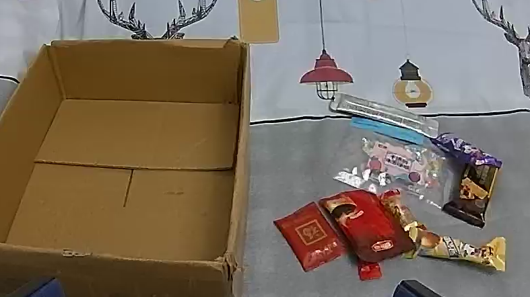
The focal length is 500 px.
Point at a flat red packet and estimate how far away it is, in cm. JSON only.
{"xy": [311, 235], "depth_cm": 56.6}
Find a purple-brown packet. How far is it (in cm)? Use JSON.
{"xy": [473, 183], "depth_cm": 59.7}
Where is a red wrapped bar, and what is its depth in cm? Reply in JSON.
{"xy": [368, 227], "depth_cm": 56.1}
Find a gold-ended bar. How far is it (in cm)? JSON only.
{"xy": [462, 248], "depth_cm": 52.1}
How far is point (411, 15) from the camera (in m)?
0.74
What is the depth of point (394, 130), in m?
0.69
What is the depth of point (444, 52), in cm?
73.9
